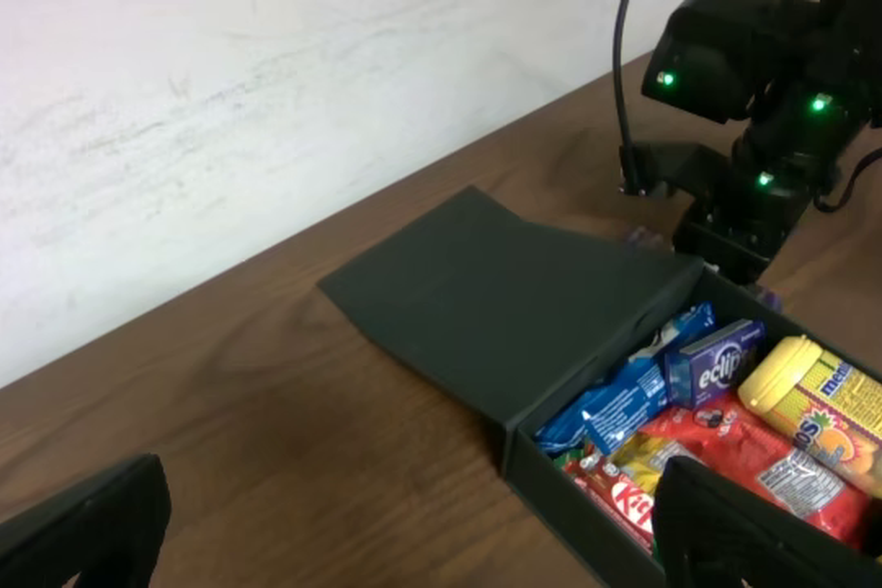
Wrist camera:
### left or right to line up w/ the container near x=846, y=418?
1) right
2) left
1

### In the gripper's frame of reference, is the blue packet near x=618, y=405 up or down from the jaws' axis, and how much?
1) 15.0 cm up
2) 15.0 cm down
2

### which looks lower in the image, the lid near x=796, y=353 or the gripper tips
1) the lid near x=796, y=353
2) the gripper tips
2

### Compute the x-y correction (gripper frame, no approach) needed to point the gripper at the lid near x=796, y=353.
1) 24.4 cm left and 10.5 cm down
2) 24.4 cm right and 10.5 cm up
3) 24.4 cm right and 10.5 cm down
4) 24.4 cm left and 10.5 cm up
3

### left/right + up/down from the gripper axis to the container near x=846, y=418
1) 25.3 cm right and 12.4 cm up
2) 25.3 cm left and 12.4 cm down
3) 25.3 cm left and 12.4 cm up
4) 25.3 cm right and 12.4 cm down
4

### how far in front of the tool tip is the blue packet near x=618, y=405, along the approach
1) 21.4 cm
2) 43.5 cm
1

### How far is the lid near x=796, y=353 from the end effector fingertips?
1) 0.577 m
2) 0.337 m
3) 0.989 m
2

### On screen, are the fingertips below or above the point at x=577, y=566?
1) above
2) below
1

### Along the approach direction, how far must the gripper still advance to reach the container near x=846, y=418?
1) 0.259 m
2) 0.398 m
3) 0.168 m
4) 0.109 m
3

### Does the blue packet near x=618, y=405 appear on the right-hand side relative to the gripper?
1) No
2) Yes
2

